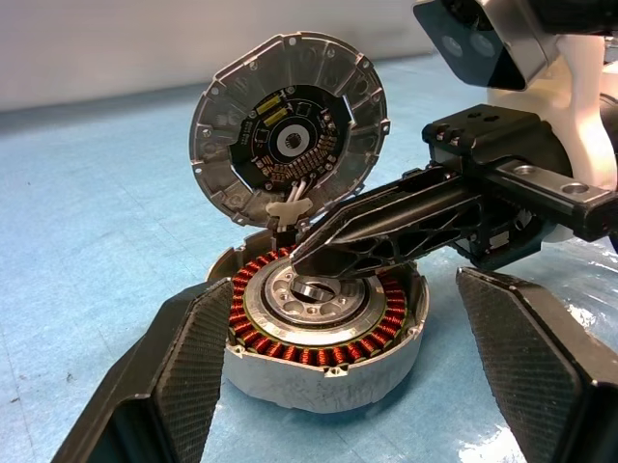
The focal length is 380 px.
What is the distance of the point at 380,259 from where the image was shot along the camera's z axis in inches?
5.46

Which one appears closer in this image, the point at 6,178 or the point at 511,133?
the point at 511,133

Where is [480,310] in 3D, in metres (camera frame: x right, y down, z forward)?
(0.042, 0.018, 0.094)

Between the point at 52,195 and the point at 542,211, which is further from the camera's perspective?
the point at 52,195

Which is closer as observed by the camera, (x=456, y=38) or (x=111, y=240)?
(x=456, y=38)

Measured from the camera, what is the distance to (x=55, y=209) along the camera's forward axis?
0.266 m

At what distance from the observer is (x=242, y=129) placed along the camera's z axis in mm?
153

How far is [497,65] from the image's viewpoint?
12.5 centimetres

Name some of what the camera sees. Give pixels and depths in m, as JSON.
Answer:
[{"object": "motor housing", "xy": [323, 328], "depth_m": 0.141}]

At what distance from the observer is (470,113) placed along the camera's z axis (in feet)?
0.501

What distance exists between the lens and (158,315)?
8.0 centimetres

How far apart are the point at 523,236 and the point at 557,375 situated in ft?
0.309

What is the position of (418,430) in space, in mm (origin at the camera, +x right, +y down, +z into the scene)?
(39, 70, 139)

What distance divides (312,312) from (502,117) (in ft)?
0.332

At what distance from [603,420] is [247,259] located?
0.145 metres

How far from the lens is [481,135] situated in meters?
0.131

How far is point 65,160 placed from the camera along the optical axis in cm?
33.6
